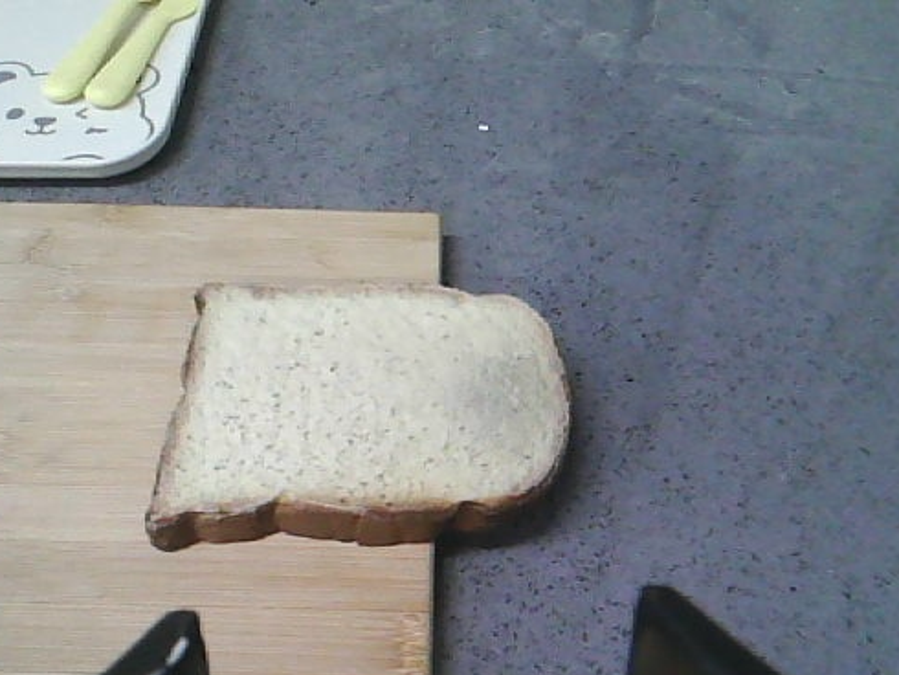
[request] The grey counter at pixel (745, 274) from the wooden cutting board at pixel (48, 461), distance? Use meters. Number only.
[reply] 0.297
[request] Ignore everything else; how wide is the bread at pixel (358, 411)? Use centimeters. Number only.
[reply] 13.7
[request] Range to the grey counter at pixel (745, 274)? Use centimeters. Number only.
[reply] 40.0
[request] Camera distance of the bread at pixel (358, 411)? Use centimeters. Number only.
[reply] 31.1
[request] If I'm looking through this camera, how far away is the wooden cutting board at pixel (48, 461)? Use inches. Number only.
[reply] 12.6
